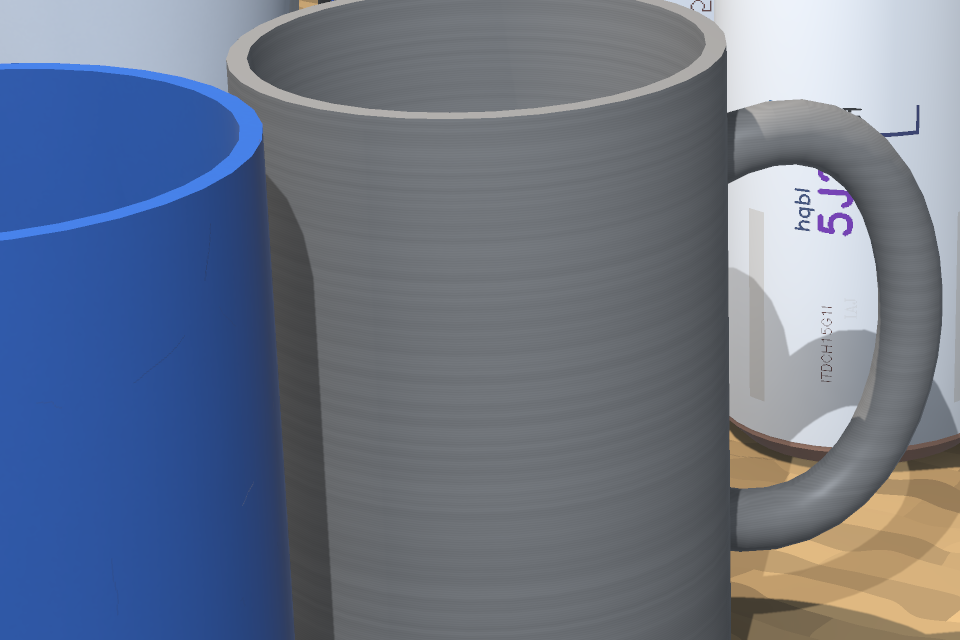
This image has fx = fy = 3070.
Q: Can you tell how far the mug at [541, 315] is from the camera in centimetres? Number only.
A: 43
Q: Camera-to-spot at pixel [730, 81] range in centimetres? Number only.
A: 55
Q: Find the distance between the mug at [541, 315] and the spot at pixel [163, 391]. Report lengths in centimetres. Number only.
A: 7
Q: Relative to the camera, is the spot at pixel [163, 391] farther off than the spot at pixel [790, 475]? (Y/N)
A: N
